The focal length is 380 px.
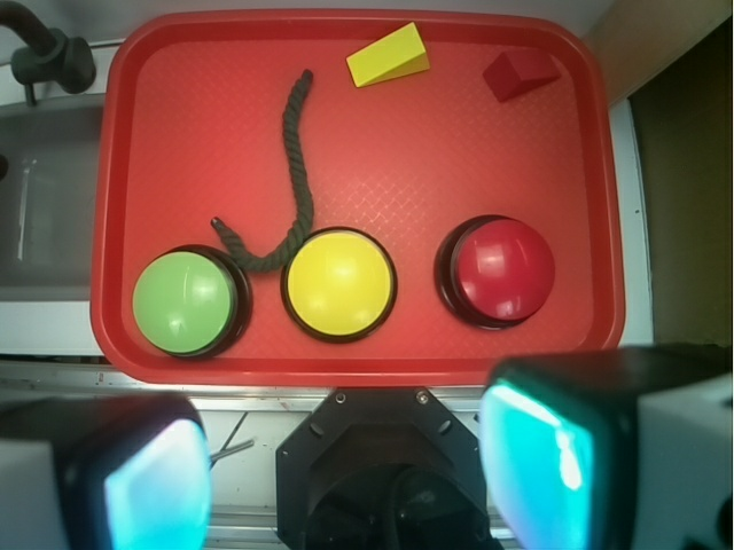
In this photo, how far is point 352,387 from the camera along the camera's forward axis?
27.1cm

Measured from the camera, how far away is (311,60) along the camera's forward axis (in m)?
0.304

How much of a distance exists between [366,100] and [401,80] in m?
0.034

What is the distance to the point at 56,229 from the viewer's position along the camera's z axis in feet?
0.948

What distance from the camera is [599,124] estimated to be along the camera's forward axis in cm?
29.2

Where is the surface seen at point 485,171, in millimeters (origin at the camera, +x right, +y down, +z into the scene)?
(110, -87, 299)

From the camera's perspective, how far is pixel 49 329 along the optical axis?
0.925 ft

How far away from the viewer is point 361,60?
29.7 centimetres

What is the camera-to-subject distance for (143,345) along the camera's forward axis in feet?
0.917

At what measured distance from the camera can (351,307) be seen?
25.1 centimetres

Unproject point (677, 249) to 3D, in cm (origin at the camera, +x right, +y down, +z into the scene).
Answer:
(25.8, -2.5, 27.7)

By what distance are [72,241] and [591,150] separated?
1.393 ft

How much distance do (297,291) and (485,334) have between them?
147 millimetres

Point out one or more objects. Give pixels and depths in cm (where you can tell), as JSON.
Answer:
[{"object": "red button", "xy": [504, 269], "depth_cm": 25.3}, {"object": "yellow wedge", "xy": [389, 55], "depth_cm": 29.0}, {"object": "rope", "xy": [301, 172]}, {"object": "small red block", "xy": [518, 75], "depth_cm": 28.4}, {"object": "yellow button", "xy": [338, 283], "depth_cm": 25.1}, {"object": "red tray", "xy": [459, 160], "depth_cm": 29.9}]

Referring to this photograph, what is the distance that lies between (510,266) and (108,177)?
30.2 cm
